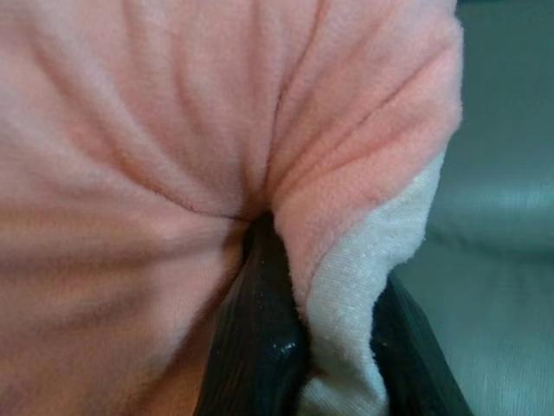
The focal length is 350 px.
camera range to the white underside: 2.3in
